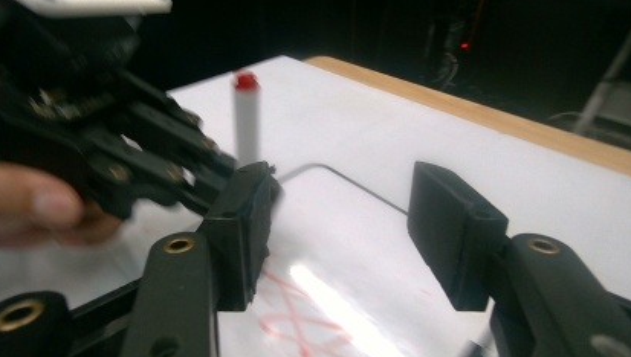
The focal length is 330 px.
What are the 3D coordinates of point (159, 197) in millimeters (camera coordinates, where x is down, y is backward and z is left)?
(9, -149, 70)

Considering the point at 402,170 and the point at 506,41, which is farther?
the point at 506,41

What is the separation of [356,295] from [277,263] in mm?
61

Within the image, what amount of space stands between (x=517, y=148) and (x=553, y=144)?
0.06 meters

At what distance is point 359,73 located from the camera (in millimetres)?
578

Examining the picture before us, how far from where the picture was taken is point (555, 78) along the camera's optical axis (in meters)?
1.44

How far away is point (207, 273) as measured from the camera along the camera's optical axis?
6.1cm

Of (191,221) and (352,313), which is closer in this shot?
(352,313)

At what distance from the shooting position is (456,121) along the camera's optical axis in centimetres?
41.1

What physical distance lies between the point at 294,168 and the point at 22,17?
0.779ft

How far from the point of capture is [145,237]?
266 mm

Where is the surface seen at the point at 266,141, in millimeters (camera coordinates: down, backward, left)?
(-43, -378, 56)

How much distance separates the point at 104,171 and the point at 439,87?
2.00 m

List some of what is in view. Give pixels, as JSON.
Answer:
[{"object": "marker", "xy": [246, 125]}]

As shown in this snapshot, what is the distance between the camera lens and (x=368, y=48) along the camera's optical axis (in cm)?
156.3

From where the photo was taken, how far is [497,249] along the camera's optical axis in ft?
0.24

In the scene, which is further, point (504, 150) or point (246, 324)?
point (504, 150)

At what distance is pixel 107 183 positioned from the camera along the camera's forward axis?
0.14 m
